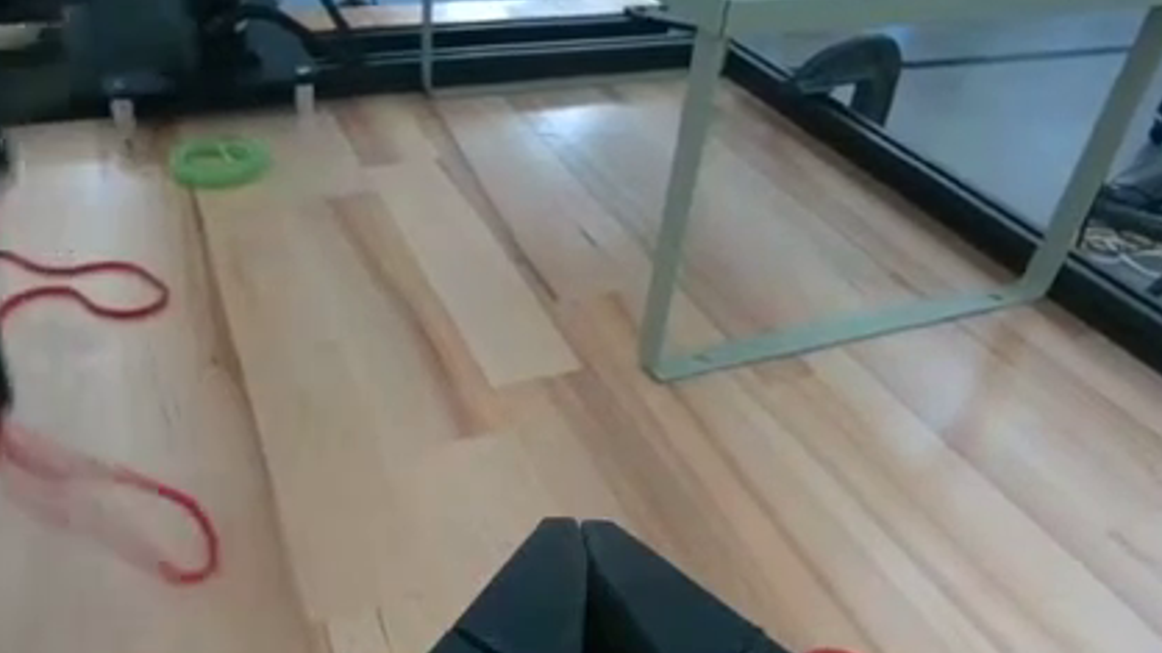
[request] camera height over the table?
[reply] 23.0 centimeters.
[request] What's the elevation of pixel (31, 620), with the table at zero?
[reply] 0.0 centimeters.
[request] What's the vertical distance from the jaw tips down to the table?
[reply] 14.7 centimeters.
